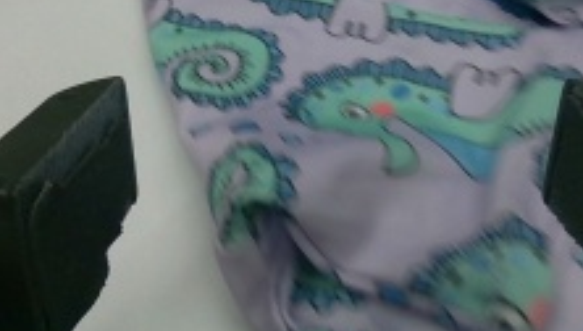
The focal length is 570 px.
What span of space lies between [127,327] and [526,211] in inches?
4.42

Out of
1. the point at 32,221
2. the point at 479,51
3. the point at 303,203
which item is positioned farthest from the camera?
the point at 479,51

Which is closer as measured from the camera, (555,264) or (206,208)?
(555,264)

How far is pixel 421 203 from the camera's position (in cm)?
15.9

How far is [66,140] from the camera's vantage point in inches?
3.09

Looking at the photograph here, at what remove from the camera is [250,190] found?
0.444 feet

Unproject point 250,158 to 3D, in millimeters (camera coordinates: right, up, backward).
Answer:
(-10, 2, -146)

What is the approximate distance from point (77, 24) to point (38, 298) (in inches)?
7.95

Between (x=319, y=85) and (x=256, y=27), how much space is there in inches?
1.49

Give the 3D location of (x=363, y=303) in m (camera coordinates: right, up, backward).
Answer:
(0.019, -0.035, -0.147)

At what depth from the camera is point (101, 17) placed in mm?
249

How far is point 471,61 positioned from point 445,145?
1.56 inches

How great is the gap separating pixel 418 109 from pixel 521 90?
0.032 meters

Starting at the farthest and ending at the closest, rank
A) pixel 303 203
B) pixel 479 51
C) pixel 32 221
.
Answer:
pixel 479 51, pixel 303 203, pixel 32 221

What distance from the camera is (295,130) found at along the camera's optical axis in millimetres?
172

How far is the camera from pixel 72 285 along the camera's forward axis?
3.14 inches

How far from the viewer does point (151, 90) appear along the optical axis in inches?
8.50

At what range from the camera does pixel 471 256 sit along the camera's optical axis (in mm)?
141

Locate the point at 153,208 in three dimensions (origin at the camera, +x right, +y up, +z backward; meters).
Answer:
(-0.044, -0.014, -0.183)

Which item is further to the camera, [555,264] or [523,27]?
[523,27]

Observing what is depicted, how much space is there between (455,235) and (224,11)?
124 millimetres

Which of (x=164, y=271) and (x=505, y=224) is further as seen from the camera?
(x=164, y=271)

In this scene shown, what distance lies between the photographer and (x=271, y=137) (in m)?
0.163
